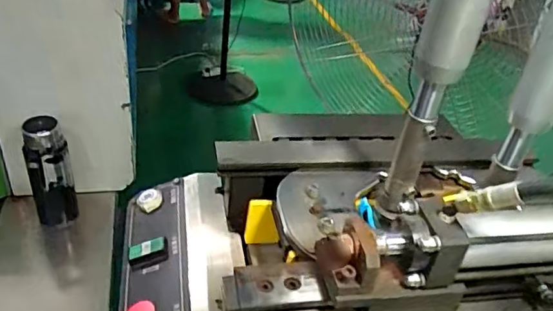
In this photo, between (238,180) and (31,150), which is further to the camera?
(31,150)

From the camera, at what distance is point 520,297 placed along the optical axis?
58.3 cm

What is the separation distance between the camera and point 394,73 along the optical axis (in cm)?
116.7

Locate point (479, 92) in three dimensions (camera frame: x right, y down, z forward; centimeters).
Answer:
(41.7, -12.9, 104.1)

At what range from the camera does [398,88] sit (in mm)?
1194

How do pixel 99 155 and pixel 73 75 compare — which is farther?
pixel 99 155

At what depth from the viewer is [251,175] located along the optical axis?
0.73m

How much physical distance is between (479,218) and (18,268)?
1.02m

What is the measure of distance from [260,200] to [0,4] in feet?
2.05

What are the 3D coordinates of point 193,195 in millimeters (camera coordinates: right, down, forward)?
(-131, 64, 800)

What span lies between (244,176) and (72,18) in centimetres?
49.4

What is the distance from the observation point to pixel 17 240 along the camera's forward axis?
1.11 m

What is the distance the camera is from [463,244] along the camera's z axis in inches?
19.96

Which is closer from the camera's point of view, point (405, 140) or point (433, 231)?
point (433, 231)

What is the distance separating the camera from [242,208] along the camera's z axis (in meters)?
0.73

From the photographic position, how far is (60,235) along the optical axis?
1097 mm

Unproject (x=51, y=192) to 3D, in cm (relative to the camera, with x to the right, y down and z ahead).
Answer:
(-45.4, 7.5, 102.2)

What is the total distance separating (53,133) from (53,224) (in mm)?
220

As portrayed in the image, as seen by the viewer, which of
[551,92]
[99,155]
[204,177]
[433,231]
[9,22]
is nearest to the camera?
[433,231]

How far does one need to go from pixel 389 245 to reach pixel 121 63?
2.326ft

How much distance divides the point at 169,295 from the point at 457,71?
0.46m

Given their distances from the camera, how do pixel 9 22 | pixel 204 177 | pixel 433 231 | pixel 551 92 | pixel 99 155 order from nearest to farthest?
pixel 433 231, pixel 551 92, pixel 204 177, pixel 9 22, pixel 99 155

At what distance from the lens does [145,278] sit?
701 millimetres
